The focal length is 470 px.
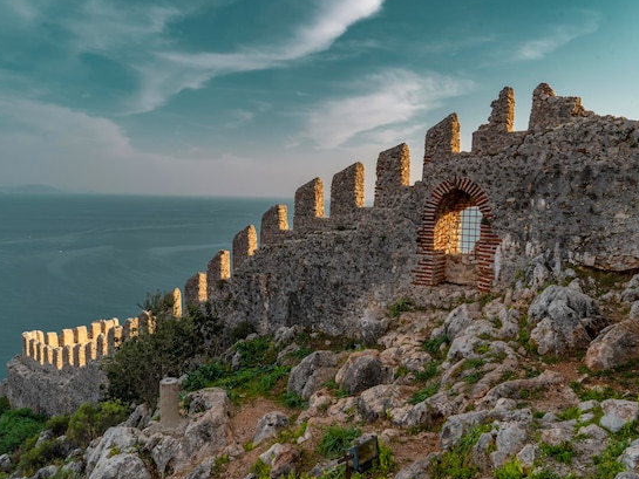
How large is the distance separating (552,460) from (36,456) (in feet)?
58.2

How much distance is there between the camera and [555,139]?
1053 centimetres

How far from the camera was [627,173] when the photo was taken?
31.4 feet

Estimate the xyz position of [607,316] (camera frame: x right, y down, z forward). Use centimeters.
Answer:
(528, 142, 850)

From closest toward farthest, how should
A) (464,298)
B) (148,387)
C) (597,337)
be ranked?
(597,337)
(464,298)
(148,387)

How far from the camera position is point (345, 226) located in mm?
15776

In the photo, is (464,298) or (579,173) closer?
(579,173)

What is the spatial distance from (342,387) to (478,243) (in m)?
5.01

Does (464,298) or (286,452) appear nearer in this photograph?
(286,452)

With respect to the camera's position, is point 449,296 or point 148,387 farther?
point 148,387

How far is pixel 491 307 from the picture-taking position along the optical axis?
34.8ft

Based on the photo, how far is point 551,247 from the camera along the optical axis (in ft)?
34.7

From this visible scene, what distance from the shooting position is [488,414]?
6.78 m

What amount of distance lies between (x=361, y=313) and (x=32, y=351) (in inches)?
970

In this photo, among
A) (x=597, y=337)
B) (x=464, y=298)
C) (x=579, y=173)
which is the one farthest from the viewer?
(x=464, y=298)

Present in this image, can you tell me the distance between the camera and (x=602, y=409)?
6.15 meters

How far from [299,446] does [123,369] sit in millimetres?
9719

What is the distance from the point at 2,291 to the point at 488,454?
3327 inches

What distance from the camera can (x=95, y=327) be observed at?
2893 cm

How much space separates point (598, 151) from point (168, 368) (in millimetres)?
13789

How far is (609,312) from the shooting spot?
28.5 feet

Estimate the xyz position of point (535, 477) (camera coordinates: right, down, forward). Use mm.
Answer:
(2427, 2677, 5230)

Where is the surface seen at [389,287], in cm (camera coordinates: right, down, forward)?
(203, 139, 1345)
